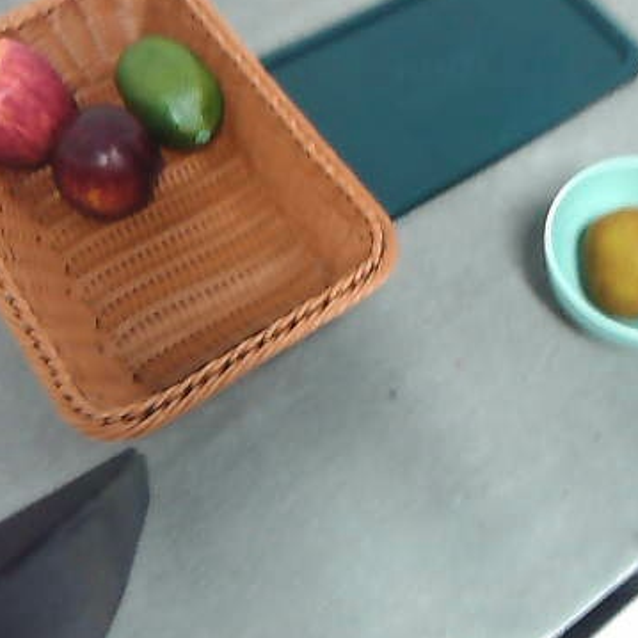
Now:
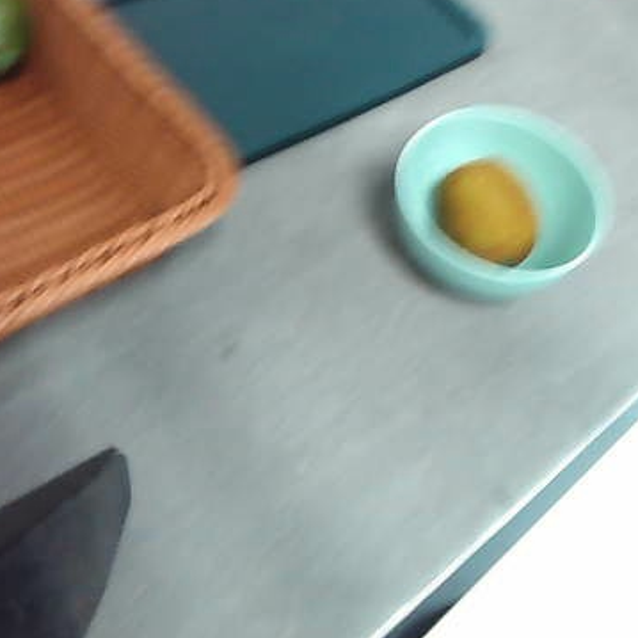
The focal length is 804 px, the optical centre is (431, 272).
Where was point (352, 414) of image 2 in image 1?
[501, 456]
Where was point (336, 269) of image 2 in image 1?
[489, 312]
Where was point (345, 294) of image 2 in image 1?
[497, 337]
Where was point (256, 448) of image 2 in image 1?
[417, 485]
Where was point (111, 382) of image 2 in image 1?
[297, 421]
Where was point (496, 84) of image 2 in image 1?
out of view
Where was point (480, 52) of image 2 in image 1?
[636, 73]
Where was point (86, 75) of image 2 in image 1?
[271, 144]
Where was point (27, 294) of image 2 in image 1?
[232, 359]
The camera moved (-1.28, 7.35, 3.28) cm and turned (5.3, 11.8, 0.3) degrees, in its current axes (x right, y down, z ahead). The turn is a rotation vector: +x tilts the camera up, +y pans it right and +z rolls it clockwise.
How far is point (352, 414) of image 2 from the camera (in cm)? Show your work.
In image 1: (501, 456)
Lens distortion: small
With the camera's turn undone = (501, 456) rotated by (-5.3, -11.8, -0.3) degrees = (336, 537)
Shift in y = 537 - 414 = 123 px
Pixels from centre = 537 - 272 = 265 px
Depth = (focal length × move down - pixels from centre × move ahead) / shift = (804 × 7.35 - 265 × 3.28) / 123 = (5909.4 - 869.2) / 123 = 5040.2 / 123 = 41.0 cm
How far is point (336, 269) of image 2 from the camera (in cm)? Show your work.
In image 1: (489, 312)
Lens distortion: small
With the camera's turn undone = (489, 312) rotated by (-5.3, -11.8, -0.3) degrees = (323, 388)
Shift in y = 388 - 269 = 119 px
Pixels from centre = 388 - 272 = 116 px
Depth = (focal length × move down - pixels from centre × move ahead) / shift = (804 × 7.35 - 116 × 3.28) / 119 = (5909.4 - 380.48) / 119 = 5528.92 / 119 = 46.5 cm
